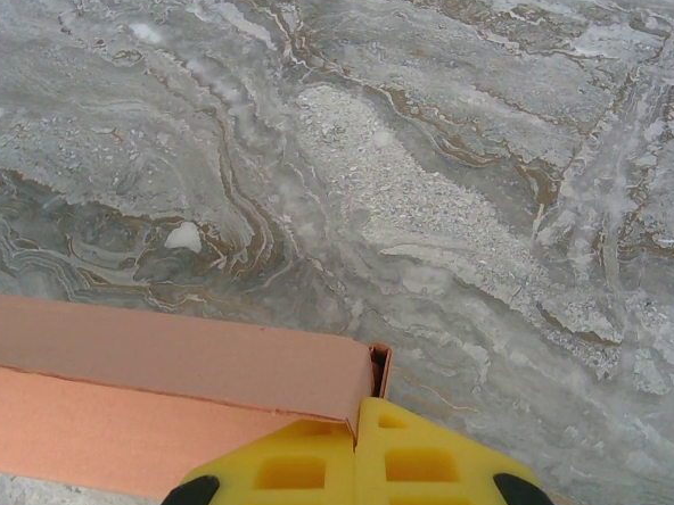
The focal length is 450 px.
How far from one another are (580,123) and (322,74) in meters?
0.161

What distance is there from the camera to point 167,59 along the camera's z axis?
1.029ft

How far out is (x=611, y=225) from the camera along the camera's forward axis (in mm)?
226

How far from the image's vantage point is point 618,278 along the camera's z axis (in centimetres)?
21.4

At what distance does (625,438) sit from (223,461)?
0.187 m

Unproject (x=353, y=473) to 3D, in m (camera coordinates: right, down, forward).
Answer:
(0.002, 0.032, 0.064)

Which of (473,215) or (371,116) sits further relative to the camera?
(371,116)

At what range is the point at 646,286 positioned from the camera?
8.29 inches

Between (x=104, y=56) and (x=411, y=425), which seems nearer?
(x=411, y=425)

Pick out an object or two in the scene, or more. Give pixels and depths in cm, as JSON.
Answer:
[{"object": "paper box", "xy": [155, 372], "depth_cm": 8.2}]

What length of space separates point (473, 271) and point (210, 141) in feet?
0.576

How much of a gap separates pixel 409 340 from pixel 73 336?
151mm

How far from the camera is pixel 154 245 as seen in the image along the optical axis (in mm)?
250

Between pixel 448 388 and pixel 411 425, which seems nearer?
pixel 411 425

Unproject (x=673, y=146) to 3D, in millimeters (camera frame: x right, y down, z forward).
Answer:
(189, -60, 242)

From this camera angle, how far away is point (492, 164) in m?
0.249

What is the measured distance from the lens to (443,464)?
0.070 metres

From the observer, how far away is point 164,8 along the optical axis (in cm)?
33.8
